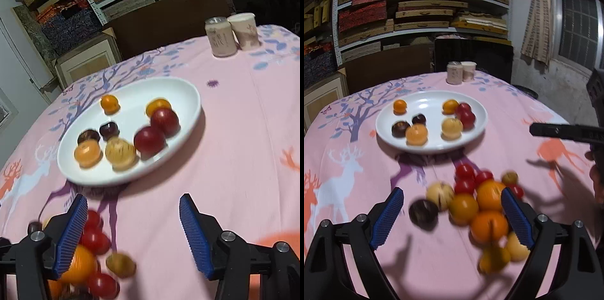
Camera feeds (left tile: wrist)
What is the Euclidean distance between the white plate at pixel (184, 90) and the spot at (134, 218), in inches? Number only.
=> 8.7
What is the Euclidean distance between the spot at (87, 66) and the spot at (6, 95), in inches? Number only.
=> 27.3
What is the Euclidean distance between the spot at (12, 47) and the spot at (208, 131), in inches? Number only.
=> 66.8
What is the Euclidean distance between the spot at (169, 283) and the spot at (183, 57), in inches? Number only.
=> 20.1
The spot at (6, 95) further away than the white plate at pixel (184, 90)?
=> Yes
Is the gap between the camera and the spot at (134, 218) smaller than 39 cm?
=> Yes
